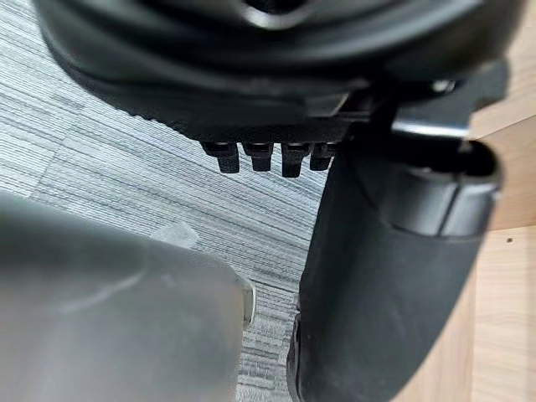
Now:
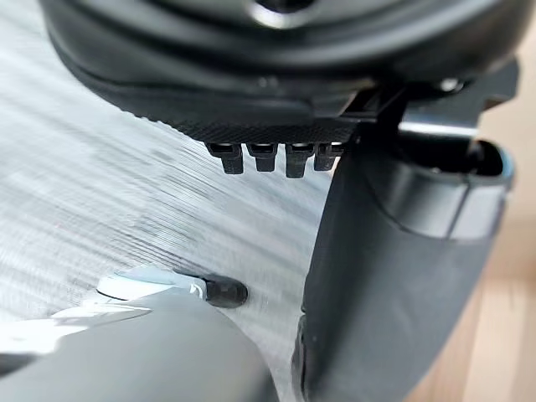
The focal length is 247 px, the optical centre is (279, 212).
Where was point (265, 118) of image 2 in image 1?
on the gripper
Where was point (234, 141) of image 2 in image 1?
on the gripper
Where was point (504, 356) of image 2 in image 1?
[522, 303]
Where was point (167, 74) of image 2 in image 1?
on the gripper
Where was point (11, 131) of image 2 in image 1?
out of view
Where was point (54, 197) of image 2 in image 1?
out of view
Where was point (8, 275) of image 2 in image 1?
out of view
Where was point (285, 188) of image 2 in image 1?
hidden
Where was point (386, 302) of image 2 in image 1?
moved
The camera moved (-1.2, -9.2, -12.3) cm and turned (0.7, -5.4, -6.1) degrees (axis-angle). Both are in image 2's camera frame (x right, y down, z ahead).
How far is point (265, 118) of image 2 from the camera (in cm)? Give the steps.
Match in image 1: it moves with the camera, so can't triangulate
Estimated depth ≈ 5.6 cm
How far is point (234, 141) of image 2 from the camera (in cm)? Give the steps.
Match in image 1: it moves with the camera, so can't triangulate
Estimated depth ≈ 8.6 cm
